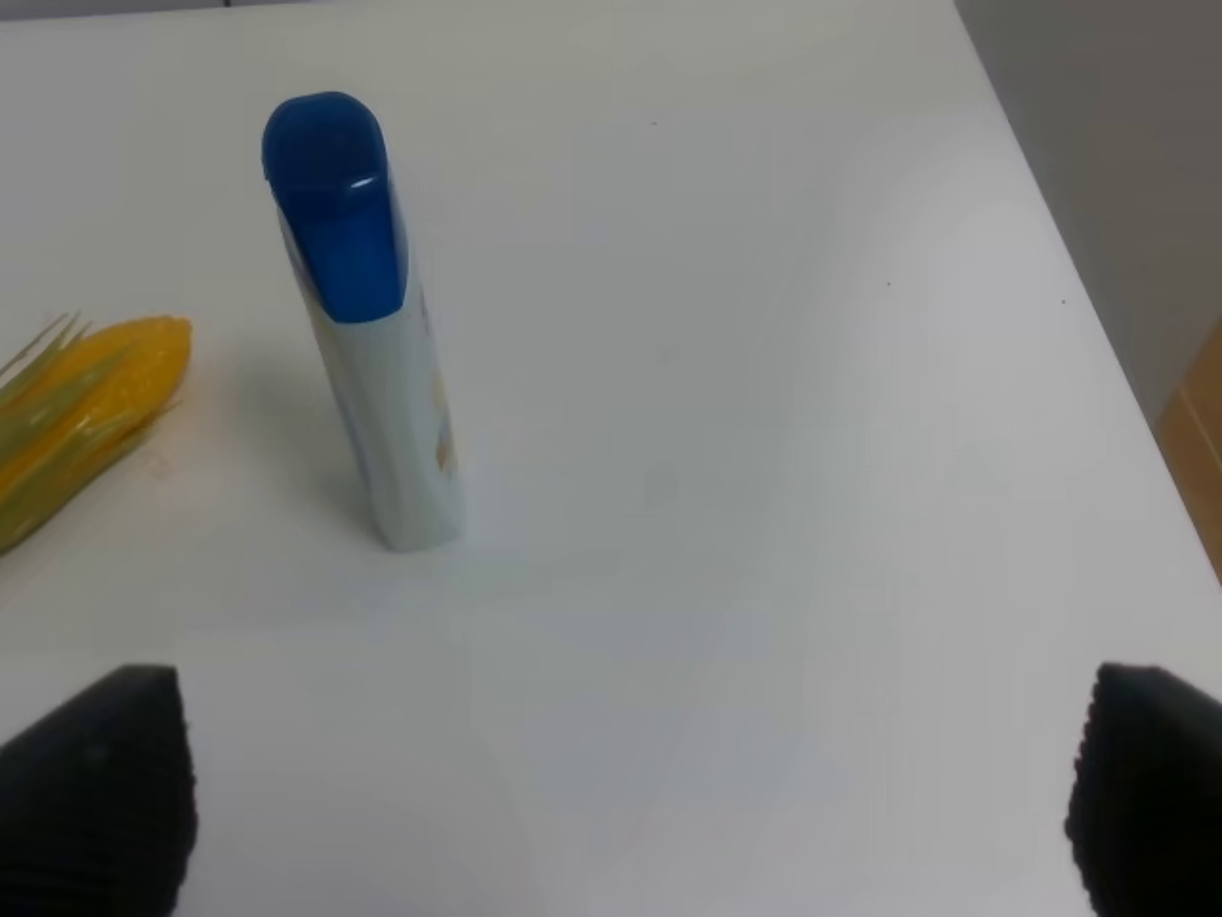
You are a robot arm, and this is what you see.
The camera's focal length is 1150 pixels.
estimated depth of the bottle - 32.2 centimetres
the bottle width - 3.2 centimetres
